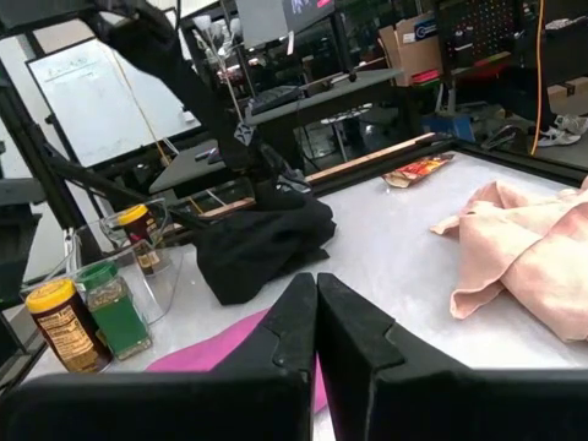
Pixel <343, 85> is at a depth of 117.1 cm.
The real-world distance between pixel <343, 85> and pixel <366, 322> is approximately 117.8 cm.
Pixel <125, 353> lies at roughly 44.8 cm from the camera.
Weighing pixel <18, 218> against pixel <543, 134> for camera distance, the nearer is pixel <18, 218>.
